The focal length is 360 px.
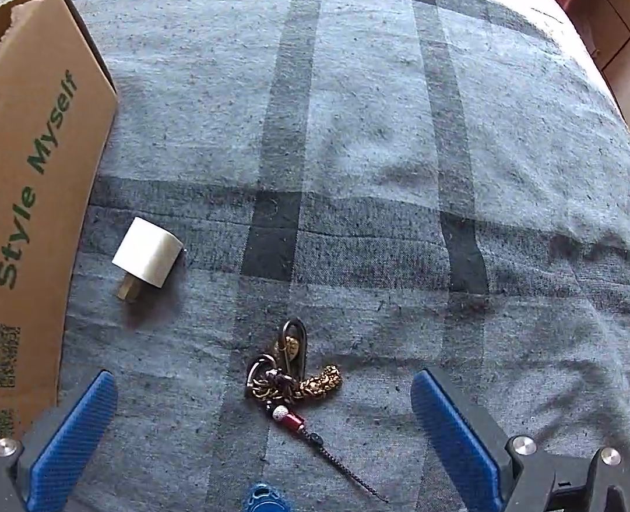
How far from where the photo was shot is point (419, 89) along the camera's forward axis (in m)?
0.244

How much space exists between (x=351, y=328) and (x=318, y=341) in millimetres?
19

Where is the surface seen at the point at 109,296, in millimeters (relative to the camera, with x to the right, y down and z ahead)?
(-117, 23, 182)

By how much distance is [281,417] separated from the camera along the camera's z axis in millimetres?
171

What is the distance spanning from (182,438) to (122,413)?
0.121 ft

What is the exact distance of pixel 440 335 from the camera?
189mm

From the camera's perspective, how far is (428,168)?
0.220 metres

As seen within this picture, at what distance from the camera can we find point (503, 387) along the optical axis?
0.181m

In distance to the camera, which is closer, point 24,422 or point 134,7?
point 24,422

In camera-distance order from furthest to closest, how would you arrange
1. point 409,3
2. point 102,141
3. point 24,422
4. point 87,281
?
point 409,3, point 102,141, point 87,281, point 24,422

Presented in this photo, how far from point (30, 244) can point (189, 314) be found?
0.095 metres

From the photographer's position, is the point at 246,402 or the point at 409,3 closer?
the point at 246,402

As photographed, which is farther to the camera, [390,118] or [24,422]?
[390,118]

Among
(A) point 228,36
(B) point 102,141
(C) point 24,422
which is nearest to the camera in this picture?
(C) point 24,422

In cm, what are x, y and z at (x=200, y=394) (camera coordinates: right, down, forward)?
(-5.8, 7.2, 17.0)

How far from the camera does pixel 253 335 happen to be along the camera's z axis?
18.4 centimetres

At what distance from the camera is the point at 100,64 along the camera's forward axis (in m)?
0.184

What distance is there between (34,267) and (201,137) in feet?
0.430

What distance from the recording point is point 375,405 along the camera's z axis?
17.9 cm

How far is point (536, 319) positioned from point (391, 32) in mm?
250

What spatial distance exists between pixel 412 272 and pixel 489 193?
0.084m

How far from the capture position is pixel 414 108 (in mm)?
236

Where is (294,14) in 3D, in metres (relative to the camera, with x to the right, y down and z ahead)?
(-0.011, -0.211, 0.263)
